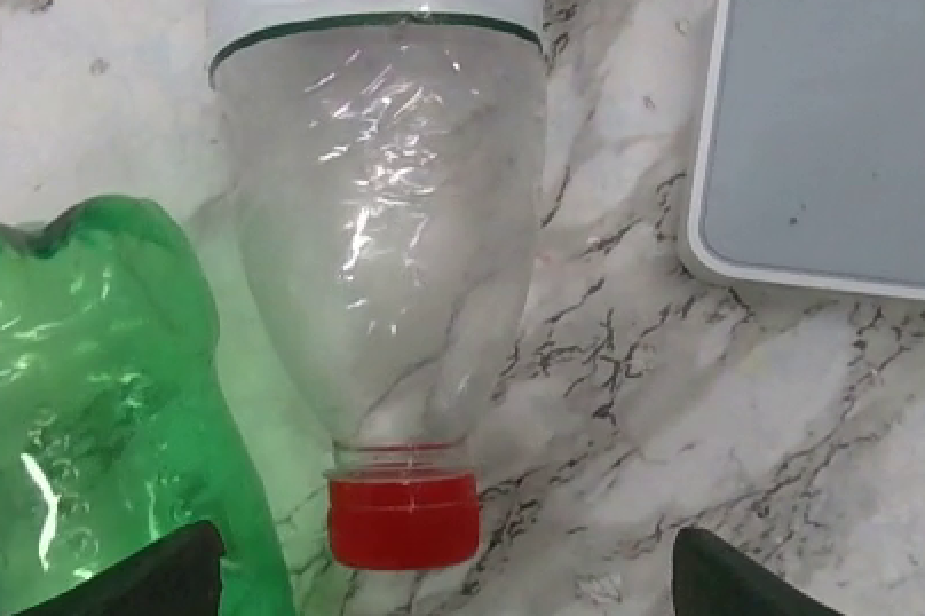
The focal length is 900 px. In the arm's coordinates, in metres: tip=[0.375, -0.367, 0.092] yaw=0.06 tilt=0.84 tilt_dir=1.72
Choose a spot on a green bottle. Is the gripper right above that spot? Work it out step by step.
Green bottle: pixel (53, 344)
Spot straight below the gripper: (468, 522)
Error right in the picture ≈ -0.075 m
Error up in the picture ≈ 0.035 m
Picture right, in the arm's axes = (cos(yaw), sin(yaw)) = (cos(0.06), sin(0.06)) = (0.998, 0.060)
Picture up, in the arm's axes = (-sin(yaw), cos(yaw)) = (-0.060, 0.998)
Move = error right · picture right + error up · picture up = -0.075 · (0.998, 0.060) + 0.035 · (-0.060, 0.998) = (-0.077, 0.030) m
Goal = tip + move = (0.375, -0.367) + (-0.077, 0.030) = (0.298, -0.337) m
Length of the move = √((-0.077)² + 0.030²) = 0.083 m
Lined up (within 0.02 m)? 0.083 ≥ 0.02, so no
